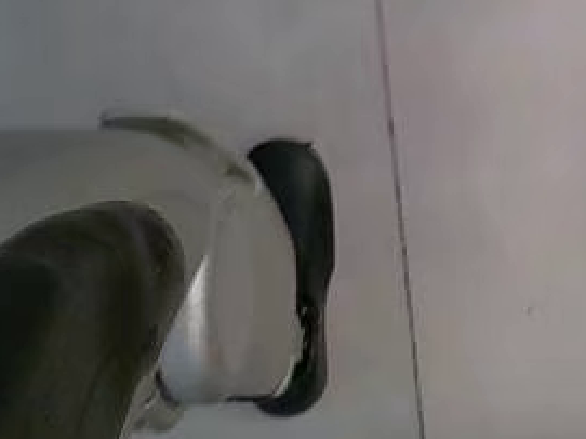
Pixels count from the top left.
Along the camera's viewing axis, point (83, 275) is 8 cm out.
Point (487, 167) is at a depth of 61 cm.
The vector from point (537, 124) to point (7, 312) has a length of 57 cm.
The camera's distance to point (450, 111) comes out to 61 cm.
The camera's distance to point (126, 31) comes out to 62 cm.
